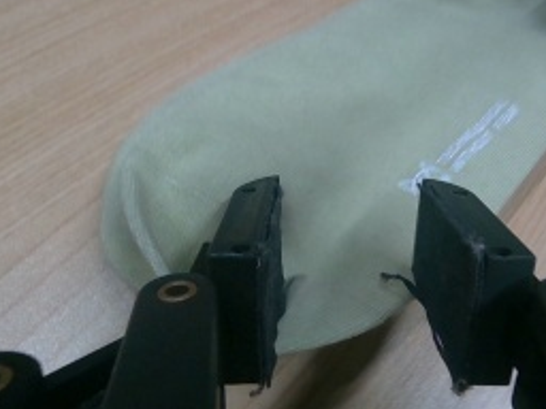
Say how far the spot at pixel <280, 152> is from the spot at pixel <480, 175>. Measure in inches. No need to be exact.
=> 2
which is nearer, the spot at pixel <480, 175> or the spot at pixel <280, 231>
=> spot at pixel <280, 231>
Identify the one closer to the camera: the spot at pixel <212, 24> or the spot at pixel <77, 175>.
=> spot at pixel <77, 175>
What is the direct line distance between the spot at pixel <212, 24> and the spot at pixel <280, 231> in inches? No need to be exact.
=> 4
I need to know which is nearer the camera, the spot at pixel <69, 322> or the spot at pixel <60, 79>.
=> spot at pixel <69, 322>
